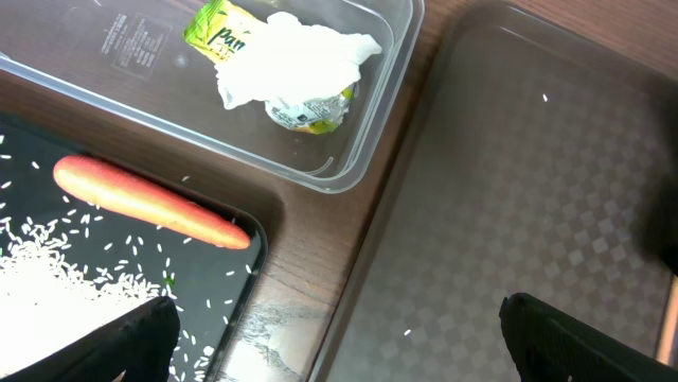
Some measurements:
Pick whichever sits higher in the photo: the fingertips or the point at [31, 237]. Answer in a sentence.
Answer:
In the photo, the point at [31, 237] appears higher than the fingertips.
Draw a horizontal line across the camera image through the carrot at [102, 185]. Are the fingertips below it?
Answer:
Yes.
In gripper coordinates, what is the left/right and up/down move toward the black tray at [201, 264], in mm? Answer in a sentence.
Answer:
To center the black tray at [201, 264] on the tool axis, the gripper moves 104mm to the left and 90mm down.
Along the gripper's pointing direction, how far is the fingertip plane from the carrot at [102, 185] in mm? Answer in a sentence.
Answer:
Only counting the approach direction, the carrot at [102, 185] is forward of the fingertip plane by 137mm.
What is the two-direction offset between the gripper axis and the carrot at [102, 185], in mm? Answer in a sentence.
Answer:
In the gripper frame, pointing the fingers straight at the carrot at [102, 185] calls for a shift of 161mm to the left and 25mm down.
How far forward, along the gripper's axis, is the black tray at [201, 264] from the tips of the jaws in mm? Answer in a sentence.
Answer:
Along the tool axis, the black tray at [201, 264] sits beyond the tool tip by 135mm.
